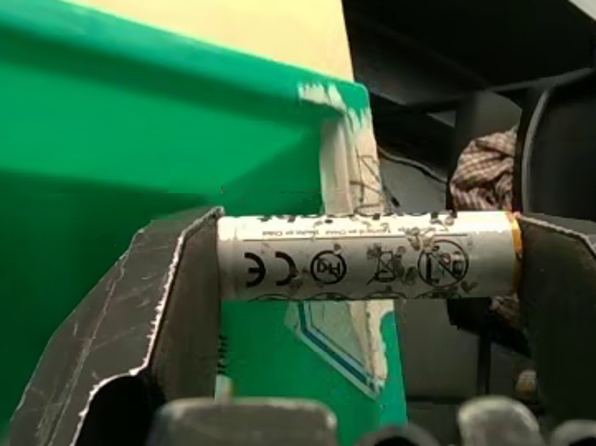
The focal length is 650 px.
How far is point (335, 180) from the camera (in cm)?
20.1
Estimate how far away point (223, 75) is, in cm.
16.9
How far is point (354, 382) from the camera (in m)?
0.182
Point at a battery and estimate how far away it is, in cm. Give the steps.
Location: (367, 256)
Edges: (368, 217), (370, 298)
Span in pixels = sqrt((370 - 368)^2 + (298 - 217)^2) = 81 px
Actual span ≈ 1.3 cm
Depth = focal length * actual span / span in pixels = 650 * 1.3 / 81 = 10.4 cm
